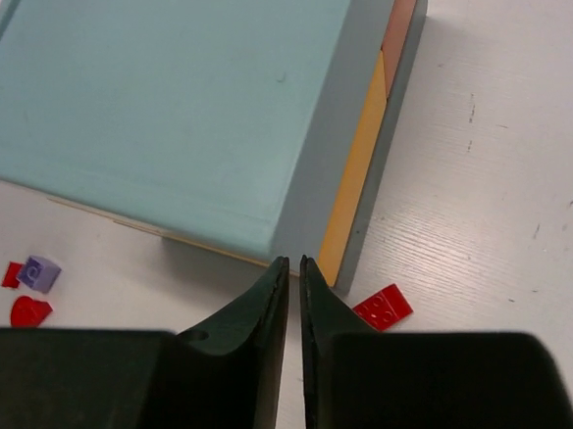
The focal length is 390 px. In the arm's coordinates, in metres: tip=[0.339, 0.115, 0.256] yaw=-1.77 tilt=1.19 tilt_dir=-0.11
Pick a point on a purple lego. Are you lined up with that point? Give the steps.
Purple lego: pixel (39, 271)
Going straight down, the gripper lands at: (363, 310)
Gap right in the image ≈ -0.380 m
Gap up in the image ≈ 0.047 m
Image right, in the arm's axes = (cos(yaw), sin(yaw)) = (cos(-1.77), sin(-1.77)) = (-0.198, -0.980)
Image up, in the arm's axes = (-sin(yaw), cos(yaw)) = (0.980, -0.198)
Move = gap right * image right + gap up * image up = -0.380 * (-0.198, -0.980) + 0.047 * (0.980, -0.198) = (0.121, 0.363) m
Target = tip + move = (0.339, 0.115) + (0.121, 0.363) = (0.460, 0.478) m
Length of the move = sqrt(0.121^2 + 0.363^2) = 0.383 m
Lined up (within 0.02 m)? 0.383 >= 0.02, so no
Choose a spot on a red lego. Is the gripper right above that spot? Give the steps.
Red lego: pixel (384, 309)
Going straight down, the gripper lands at: (363, 310)
Gap right in the image ≈ 0.021 m
Gap up in the image ≈ -0.001 m
Image right, in the arm's axes = (cos(yaw), sin(yaw)) = (cos(-1.77), sin(-1.77)) = (-0.198, -0.980)
Image up, in the arm's axes = (-sin(yaw), cos(yaw)) = (0.980, -0.198)
Move = gap right * image right + gap up * image up = 0.021 * (-0.198, -0.980) + (-0.001) * (0.980, -0.198) = (-0.005, -0.020) m
Target = tip + move = (0.339, 0.115) + (-0.005, -0.020) = (0.334, 0.095) m
Length of the move = sqrt((-0.005)^2 + (-0.020)^2) = 0.021 m
Lined up (within 0.02 m)? 0.021 >= 0.02, so no
